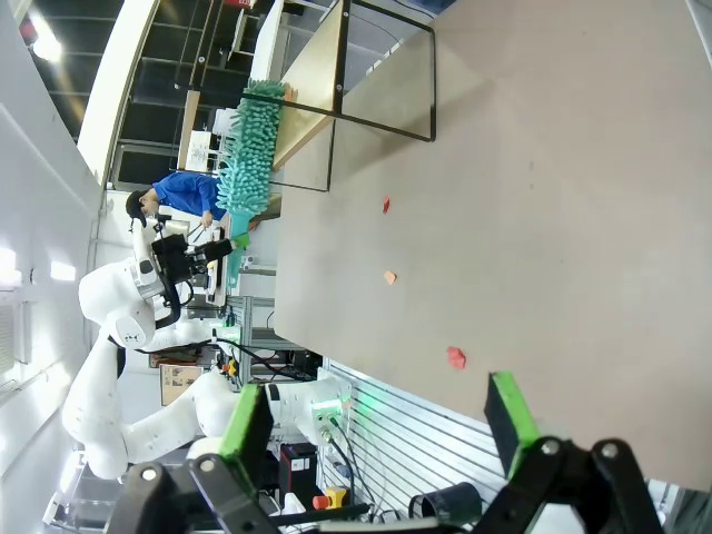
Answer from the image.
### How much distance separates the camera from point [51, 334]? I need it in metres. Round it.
Around 3.21 metres.

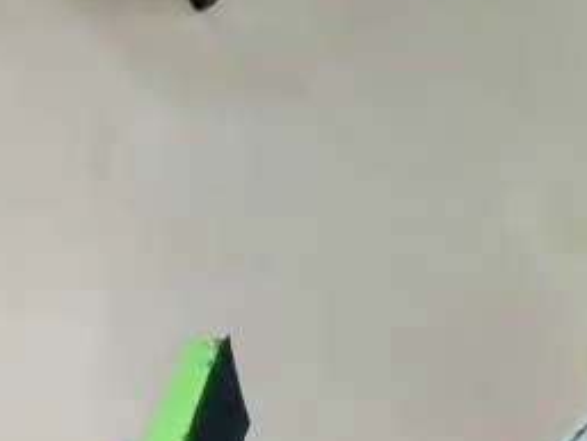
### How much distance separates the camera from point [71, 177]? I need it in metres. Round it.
Around 0.45 metres.

